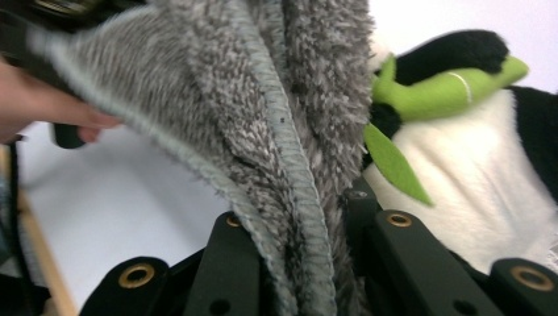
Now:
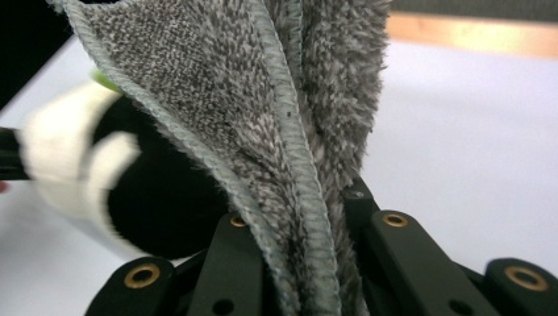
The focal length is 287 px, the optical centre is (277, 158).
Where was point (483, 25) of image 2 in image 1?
out of view
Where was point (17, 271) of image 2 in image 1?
[164, 161]
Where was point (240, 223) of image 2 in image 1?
on the gripper
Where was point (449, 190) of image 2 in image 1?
out of view
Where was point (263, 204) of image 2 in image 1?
moved
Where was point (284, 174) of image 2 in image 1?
moved
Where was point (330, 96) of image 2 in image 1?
moved
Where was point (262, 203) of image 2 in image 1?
moved
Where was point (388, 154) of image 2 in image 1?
out of view
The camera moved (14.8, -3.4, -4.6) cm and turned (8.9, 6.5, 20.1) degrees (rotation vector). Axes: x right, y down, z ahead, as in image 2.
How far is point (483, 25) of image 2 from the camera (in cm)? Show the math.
Match in image 1: out of view, so can't triangulate
Depth: about 27.9 cm
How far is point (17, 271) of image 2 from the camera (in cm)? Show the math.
Match in image 1: (164, 161)
Lens distortion: small
Without the rotation = (164, 161) rotated by (-8.9, -6.5, -20.1) degrees = (138, 255)
Shift in x = 138 - 17 = 121 px
Pixels from centre = 138 - 277 = -139 px
Depth = (focal length * move right - pixels from centre * move ahead) / shift = (287 * 14.8 - (-139) * (-4.6)) / 121 = (4247.6 - 639.4) / 121 = 3608.2 / 121 = 29.8 cm
